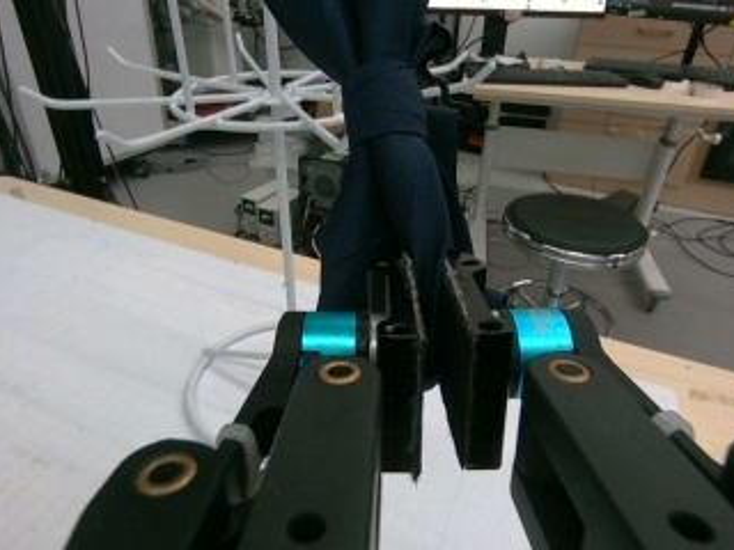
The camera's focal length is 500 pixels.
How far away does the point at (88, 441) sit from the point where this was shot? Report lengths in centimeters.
30.7 centimeters
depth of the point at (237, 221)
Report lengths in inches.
77.4 inches
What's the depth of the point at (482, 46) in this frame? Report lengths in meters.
1.623 meters
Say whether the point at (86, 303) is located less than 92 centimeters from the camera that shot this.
yes
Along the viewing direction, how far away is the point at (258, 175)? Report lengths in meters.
2.425 meters
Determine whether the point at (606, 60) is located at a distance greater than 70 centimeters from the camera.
yes
